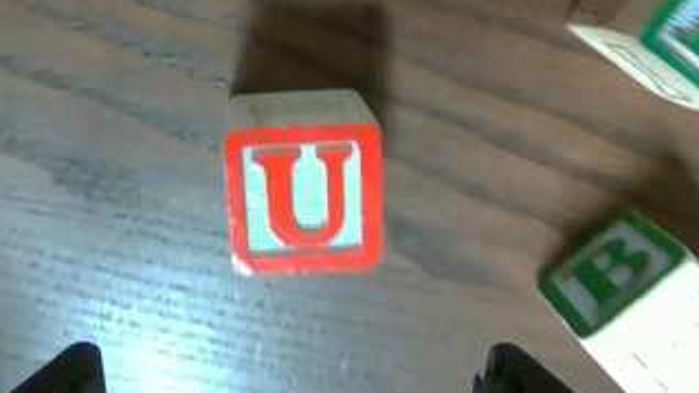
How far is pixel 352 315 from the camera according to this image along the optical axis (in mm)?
183

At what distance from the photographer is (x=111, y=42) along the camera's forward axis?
0.498 feet

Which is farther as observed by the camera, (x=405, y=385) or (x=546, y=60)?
(x=405, y=385)

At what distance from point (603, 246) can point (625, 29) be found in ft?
0.189

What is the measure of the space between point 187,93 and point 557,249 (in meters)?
0.098

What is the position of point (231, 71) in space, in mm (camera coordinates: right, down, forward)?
(-27, -28, 158)

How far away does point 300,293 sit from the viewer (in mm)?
179

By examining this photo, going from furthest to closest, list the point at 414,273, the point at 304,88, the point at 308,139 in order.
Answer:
the point at 414,273 → the point at 304,88 → the point at 308,139

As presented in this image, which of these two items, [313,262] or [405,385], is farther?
[405,385]

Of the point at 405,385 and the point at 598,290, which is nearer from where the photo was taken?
the point at 598,290

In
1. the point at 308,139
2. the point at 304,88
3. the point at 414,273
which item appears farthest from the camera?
the point at 414,273

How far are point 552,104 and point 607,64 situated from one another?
0.015m

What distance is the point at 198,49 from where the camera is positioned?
155 millimetres

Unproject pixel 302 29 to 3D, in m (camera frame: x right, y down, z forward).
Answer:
(-0.011, -0.037, 0.157)

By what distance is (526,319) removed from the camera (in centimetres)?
19.0

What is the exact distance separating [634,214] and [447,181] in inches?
1.77

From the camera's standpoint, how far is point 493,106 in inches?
6.64

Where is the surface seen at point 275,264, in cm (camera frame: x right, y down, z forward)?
(-1.5, 1.3, 14.2)

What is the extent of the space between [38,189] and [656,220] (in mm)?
150

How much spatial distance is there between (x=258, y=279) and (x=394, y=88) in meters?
0.057

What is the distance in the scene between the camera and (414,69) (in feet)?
0.535

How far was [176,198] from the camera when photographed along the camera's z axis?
0.167 metres

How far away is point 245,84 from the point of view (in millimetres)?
159
